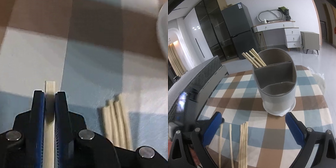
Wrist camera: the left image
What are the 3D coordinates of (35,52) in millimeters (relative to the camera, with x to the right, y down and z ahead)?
(-49, -32, 191)

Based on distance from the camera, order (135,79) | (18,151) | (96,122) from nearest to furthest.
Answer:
1. (18,151)
2. (96,122)
3. (135,79)

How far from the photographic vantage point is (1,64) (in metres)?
0.178

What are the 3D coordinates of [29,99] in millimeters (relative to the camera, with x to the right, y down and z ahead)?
(-51, 16, 178)

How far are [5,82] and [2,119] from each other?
0.120ft

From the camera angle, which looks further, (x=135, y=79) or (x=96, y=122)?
(x=135, y=79)

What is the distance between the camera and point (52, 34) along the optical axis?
0.660ft

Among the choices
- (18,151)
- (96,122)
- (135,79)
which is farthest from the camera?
(135,79)

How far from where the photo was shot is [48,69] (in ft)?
0.625

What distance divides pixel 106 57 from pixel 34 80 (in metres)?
0.082

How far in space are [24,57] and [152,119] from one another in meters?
0.156

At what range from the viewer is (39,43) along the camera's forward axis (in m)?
0.194

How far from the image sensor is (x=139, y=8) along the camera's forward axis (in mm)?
248

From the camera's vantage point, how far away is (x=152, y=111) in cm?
21.3

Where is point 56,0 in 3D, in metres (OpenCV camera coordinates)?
(-0.031, -0.098, 0.214)

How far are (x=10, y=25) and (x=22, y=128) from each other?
0.143 metres

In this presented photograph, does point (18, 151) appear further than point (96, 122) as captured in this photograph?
No

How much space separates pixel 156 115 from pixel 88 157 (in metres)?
0.159

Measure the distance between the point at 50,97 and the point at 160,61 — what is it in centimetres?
16.1

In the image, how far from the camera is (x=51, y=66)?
19.3 centimetres

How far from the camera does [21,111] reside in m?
0.174

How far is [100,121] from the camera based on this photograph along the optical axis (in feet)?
0.634

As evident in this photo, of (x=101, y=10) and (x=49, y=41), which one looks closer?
(x=49, y=41)
